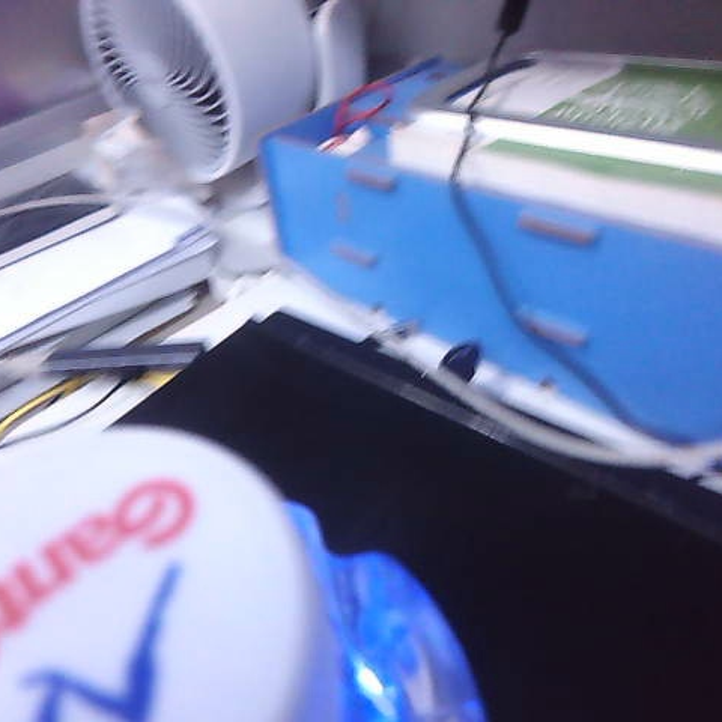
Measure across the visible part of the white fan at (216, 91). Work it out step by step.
True span ≈ 22.3 cm
Opposite edges: (104, 91), (333, 91)
Span in pixels = 333 − 104 = 229 px
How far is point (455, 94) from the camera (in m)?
0.452
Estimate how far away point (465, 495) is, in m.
0.316
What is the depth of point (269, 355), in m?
0.423
